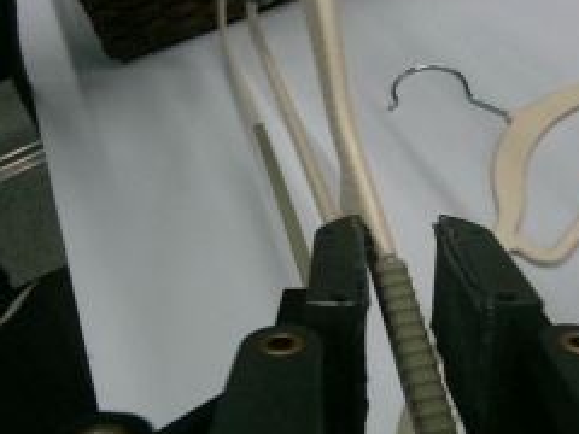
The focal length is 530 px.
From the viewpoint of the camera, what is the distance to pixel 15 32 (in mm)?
481

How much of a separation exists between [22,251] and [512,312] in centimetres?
150.5

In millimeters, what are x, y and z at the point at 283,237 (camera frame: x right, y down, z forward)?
(-2, 11, 281)

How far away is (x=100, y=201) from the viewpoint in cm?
32.7

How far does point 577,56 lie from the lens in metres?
0.31

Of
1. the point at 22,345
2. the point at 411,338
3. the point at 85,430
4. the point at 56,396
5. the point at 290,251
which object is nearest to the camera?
the point at 85,430

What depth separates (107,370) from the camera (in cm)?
25.7

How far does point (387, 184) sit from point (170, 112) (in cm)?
16.3

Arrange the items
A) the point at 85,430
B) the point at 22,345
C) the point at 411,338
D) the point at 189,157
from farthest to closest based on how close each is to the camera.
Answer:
the point at 22,345 → the point at 189,157 → the point at 411,338 → the point at 85,430

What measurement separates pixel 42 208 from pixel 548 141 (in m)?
1.44

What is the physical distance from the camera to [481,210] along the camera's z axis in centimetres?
26.2

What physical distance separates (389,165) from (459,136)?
4.5 centimetres

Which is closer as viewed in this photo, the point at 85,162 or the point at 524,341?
the point at 524,341

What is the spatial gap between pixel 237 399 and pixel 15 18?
52.2cm

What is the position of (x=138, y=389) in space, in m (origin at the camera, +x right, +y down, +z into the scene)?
(-0.068, 0.079, 0.247)

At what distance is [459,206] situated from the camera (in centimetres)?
26.7

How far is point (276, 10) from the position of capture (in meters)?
0.41

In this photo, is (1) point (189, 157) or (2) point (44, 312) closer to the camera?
(1) point (189, 157)

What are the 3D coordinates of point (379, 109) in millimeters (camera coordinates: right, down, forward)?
(57, -67, 323)

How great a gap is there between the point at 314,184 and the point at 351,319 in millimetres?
222

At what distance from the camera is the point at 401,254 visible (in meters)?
0.26

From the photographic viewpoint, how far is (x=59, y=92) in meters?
0.41

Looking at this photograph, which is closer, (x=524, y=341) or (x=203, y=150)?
(x=524, y=341)
